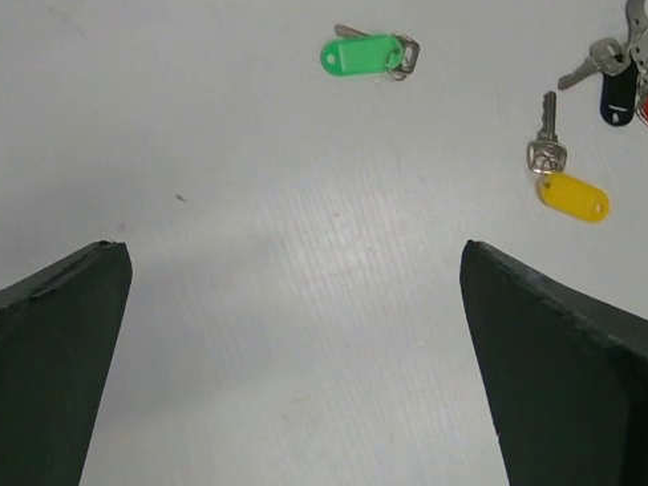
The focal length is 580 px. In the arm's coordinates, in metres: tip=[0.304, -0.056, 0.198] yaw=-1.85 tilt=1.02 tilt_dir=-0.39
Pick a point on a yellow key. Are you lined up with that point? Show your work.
Yellow key: pixel (572, 197)
Going straight down, the gripper lands at: (242, 258)
Offset right in the picture ≈ 0.204 m
Offset up in the picture ≈ 0.038 m
Picture right, in the arm's axes = (cos(yaw), sin(yaw)) = (cos(-1.85), sin(-1.85)) = (-0.276, -0.961)
Picture up, in the arm's axes = (-sin(yaw), cos(yaw)) = (0.961, -0.276)
Move = offset right × picture right + offset up × picture up = 0.204 × (-0.276, -0.961) + 0.038 × (0.961, -0.276) = (-0.020, -0.207) m
Target = tip + move = (0.304, -0.056) + (-0.020, -0.207) = (0.284, -0.263) m
Distance to move = √((-0.020)² + (-0.207)²) = 0.208 m
Lined up (within 0.02 m)? 0.208 ≥ 0.02, so no
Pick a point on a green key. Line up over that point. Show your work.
Green key: pixel (369, 55)
Going straight down, the gripper lands at: (242, 258)
Offset right in the picture ≈ 0.073 m
Offset up in the picture ≈ 0.120 m
Picture right, in the arm's axes = (cos(yaw), sin(yaw)) = (cos(-1.85), sin(-1.85)) = (-0.276, -0.961)
Picture up, in the arm's axes = (-sin(yaw), cos(yaw)) = (0.961, -0.276)
Move = offset right × picture right + offset up × picture up = 0.073 × (-0.276, -0.961) + 0.120 × (0.961, -0.276) = (0.095, -0.103) m
Target = tip + move = (0.304, -0.056) + (0.095, -0.103) = (0.399, -0.159) m
Distance to move = √(0.095² + (-0.103)²) = 0.140 m
Lined up before moving (within 0.02 m)? 0.140 ≥ 0.02, so no
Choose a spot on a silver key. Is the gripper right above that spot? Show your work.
Silver key: pixel (545, 150)
Going straight down, the gripper lands at: (242, 258)
Offset right in the picture ≈ 0.188 m
Offset up in the picture ≈ 0.067 m
Picture right, in the arm's axes = (cos(yaw), sin(yaw)) = (cos(-1.85), sin(-1.85)) = (-0.276, -0.961)
Picture up, in the arm's axes = (-sin(yaw), cos(yaw)) = (0.961, -0.276)
Move = offset right × picture right + offset up × picture up = 0.188 × (-0.276, -0.961) + 0.067 × (0.961, -0.276) = (0.012, -0.199) m
Target = tip + move = (0.304, -0.056) + (0.012, -0.199) = (0.316, -0.255) m
Distance to move = √(0.012² + (-0.199)²) = 0.199 m
Lined up (within 0.02 m)? 0.199 ≥ 0.02, so no
